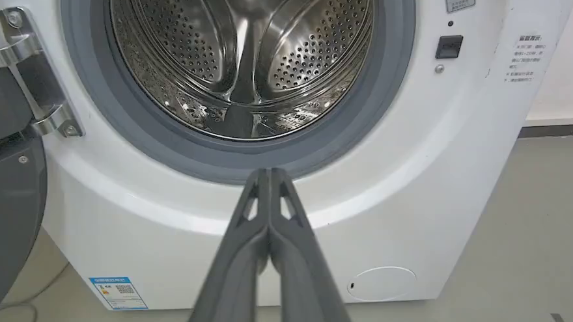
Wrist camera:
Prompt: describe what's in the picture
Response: A gripper with its fingers together points at a white front-loading washing machine with its door open, showing an empty metal drum.

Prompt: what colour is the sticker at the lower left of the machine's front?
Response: It's blue and white.

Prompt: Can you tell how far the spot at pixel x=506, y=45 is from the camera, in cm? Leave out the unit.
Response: 29.2

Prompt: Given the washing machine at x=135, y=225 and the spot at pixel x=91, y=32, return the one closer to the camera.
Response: spot at pixel x=91, y=32

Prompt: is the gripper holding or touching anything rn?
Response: Nothing, it looks empty.

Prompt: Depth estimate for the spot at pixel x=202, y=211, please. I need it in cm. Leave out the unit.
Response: 44.2

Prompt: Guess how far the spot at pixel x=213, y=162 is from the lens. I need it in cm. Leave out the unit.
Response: 40.7

